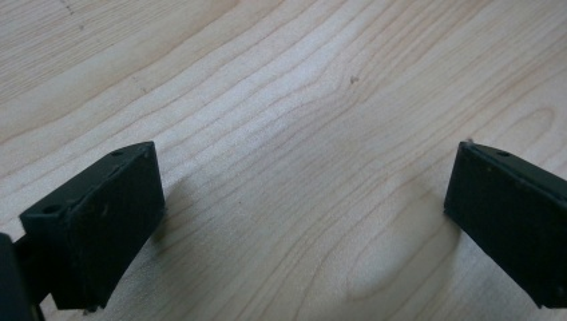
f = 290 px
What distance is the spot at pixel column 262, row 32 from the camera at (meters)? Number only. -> 0.114
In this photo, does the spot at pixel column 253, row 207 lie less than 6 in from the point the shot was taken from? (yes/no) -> Yes.
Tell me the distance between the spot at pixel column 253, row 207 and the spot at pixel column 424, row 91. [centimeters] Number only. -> 7.4
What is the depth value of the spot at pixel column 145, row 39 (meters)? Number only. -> 0.112
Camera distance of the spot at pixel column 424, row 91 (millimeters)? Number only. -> 106
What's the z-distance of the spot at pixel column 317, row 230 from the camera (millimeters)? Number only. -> 88
